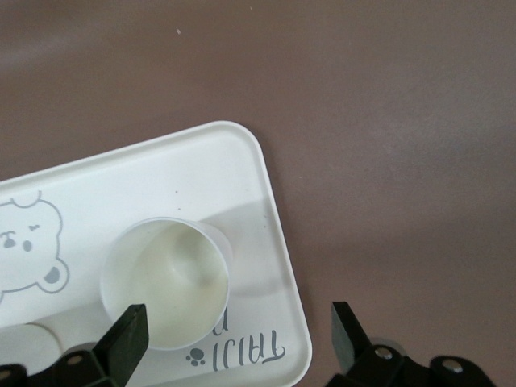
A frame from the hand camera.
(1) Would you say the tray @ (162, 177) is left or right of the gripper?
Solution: left
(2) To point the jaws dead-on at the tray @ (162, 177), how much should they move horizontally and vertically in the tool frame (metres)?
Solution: left by 0.071, then up by 0.062
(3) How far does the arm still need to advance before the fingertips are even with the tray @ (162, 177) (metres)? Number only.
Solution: 0.109
